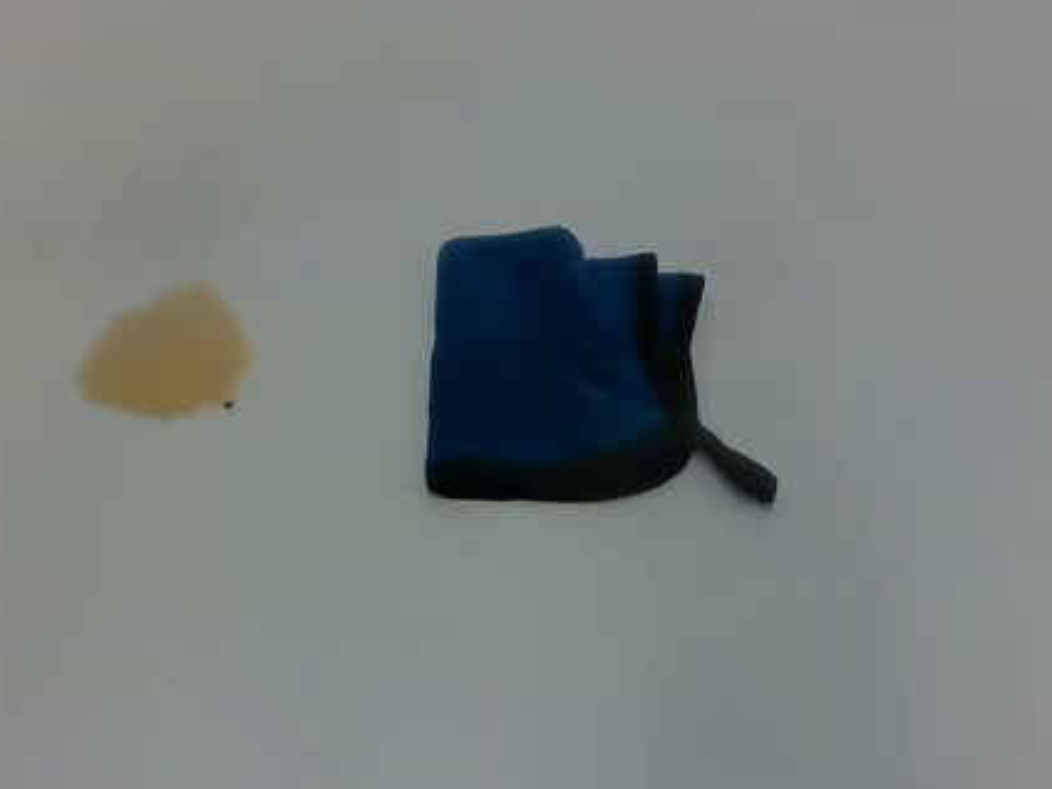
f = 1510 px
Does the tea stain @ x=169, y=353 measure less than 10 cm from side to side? yes
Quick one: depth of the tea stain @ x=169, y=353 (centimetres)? It's 61.4 cm away.
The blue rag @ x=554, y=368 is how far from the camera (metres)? Somewhere near 0.590 m.
